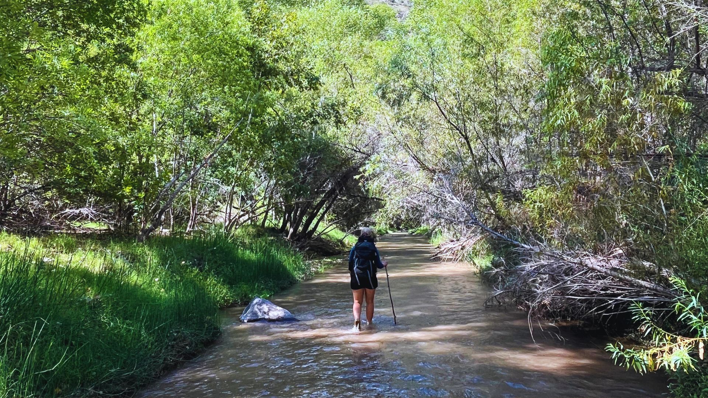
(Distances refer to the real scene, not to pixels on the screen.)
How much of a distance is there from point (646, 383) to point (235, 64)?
11102mm

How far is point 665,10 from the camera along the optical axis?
7059 millimetres

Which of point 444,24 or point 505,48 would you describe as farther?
point 444,24

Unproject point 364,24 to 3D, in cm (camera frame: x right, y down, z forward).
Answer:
(81, -1343, 3900)

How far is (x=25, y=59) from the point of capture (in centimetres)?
714

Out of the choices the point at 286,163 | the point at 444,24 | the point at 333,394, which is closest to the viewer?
the point at 333,394

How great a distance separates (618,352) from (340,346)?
4.39m

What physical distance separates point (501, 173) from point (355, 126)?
7.96m

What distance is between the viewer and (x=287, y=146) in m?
15.9

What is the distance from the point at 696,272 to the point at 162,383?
258 inches

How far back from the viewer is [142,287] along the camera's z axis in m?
8.38

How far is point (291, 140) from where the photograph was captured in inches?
628

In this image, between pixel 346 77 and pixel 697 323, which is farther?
pixel 346 77

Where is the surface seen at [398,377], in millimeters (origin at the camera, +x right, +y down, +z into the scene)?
(585, 2358, 6676)

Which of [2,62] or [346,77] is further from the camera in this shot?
[346,77]

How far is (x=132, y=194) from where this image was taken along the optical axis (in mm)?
12125

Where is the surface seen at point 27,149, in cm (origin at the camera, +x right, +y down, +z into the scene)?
(-651, -98, 1009)

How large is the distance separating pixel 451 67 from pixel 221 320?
29.3ft

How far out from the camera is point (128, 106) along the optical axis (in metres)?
11.9

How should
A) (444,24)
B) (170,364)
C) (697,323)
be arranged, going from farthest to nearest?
(444,24), (170,364), (697,323)

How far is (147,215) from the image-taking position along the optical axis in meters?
12.7

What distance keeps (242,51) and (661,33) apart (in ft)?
30.9

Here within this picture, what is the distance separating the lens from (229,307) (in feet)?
38.8
